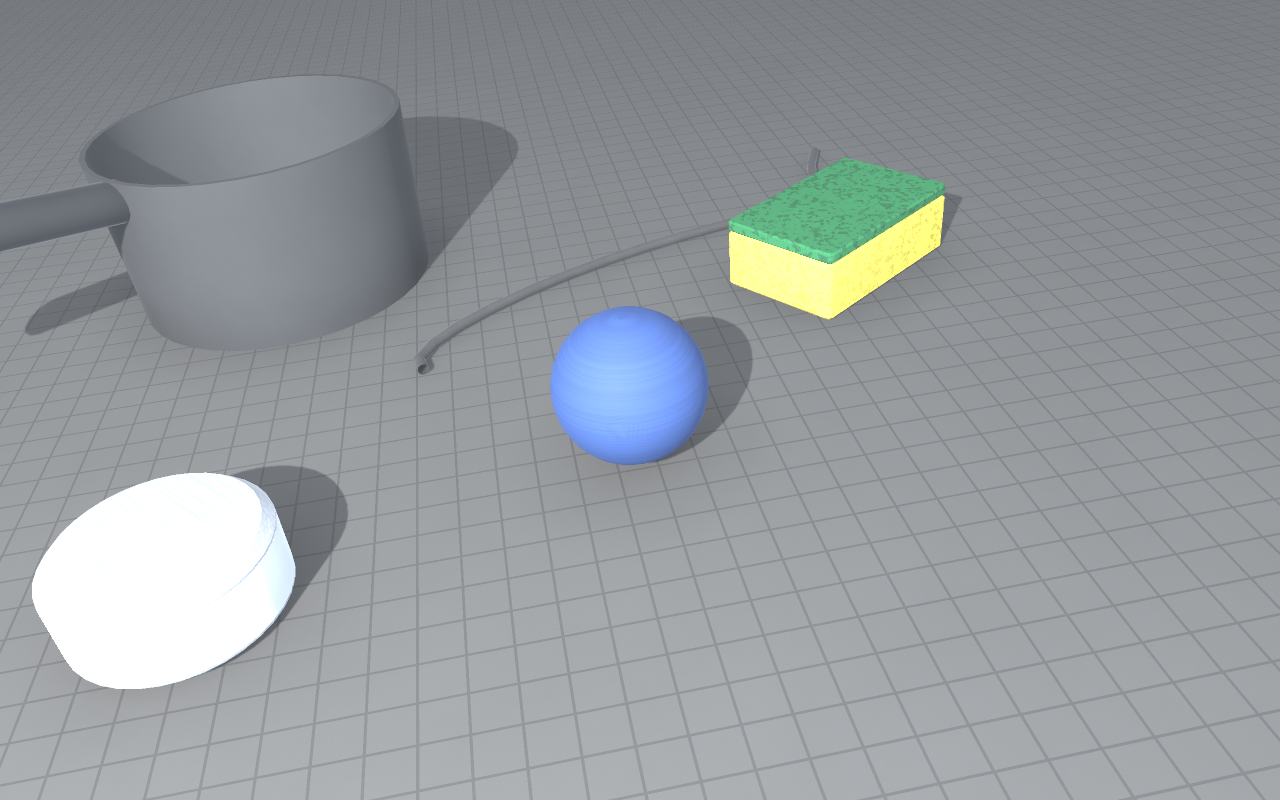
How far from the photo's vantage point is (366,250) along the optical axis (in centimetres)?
55.3

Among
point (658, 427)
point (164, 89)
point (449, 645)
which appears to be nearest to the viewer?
point (449, 645)

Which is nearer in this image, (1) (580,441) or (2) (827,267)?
(1) (580,441)

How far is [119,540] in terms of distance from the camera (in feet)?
1.23

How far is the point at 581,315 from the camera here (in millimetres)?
554

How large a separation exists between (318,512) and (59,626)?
0.11m

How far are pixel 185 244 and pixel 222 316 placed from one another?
0.140ft

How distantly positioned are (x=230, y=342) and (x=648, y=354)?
0.871 feet

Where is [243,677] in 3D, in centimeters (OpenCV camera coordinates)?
(-14.0, 9.8, 36.4)

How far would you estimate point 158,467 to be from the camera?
1.546 feet

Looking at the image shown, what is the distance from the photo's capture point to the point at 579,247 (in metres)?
0.62

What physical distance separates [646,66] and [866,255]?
44.7cm

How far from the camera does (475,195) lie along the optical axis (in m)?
0.70

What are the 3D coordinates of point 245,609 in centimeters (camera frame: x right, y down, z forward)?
(-13.9, 7.4, 36.4)

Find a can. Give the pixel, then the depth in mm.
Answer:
[165,580], 356 mm

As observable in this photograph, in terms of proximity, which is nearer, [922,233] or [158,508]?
[158,508]

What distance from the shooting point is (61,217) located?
0.49 metres

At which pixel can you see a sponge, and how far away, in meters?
(835, 235), 0.522 meters

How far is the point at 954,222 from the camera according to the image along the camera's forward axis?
608 millimetres
